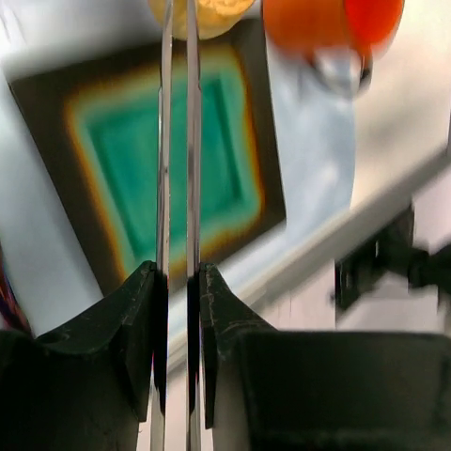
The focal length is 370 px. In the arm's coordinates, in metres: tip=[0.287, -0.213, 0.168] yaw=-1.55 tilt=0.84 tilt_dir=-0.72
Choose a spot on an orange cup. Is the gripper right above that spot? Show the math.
Orange cup: pixel (303, 27)
Where the gripper would land: (62, 204)
Gap right in the image ≈ 0.195 m
Gap up in the image ≈ 0.130 m
Image right, in the arm's axes = (cos(yaw), sin(yaw)) = (cos(-1.55), sin(-1.55)) = (0.021, -1.000)
Image up, in the arm's axes = (-sin(yaw), cos(yaw)) = (1.000, 0.021)
Move = gap right × image right + gap up × image up = 0.195 × (0.021, -1.000) + 0.130 × (1.000, 0.021) = (0.134, -0.192) m
Goal = tip + move = (0.287, -0.213) + (0.134, -0.192) = (0.421, -0.405) m
Distance to move = √(0.134² + (-0.192)²) = 0.234 m
Lined up (within 0.02 m)? 0.234 ≥ 0.02, so no
